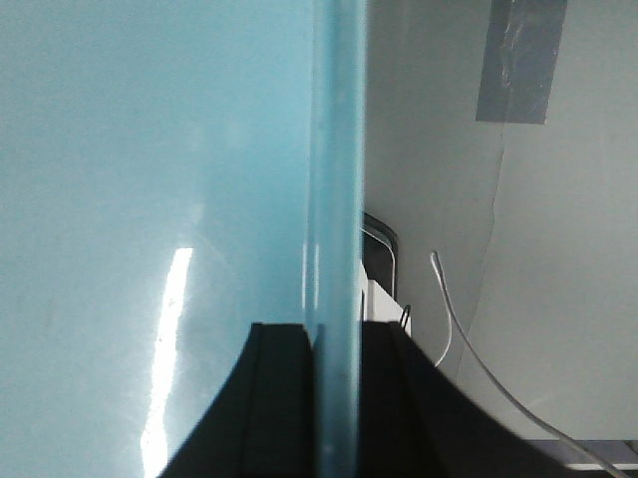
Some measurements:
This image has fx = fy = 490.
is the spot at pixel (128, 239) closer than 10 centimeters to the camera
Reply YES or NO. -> NO
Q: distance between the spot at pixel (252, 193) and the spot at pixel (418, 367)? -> around 9 centimeters
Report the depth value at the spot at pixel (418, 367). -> around 9 centimeters
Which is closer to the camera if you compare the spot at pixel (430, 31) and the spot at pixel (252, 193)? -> the spot at pixel (252, 193)
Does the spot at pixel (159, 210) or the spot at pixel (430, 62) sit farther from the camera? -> the spot at pixel (430, 62)
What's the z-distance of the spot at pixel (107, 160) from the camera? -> around 16 centimeters
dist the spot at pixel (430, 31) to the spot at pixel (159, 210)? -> around 97 centimeters
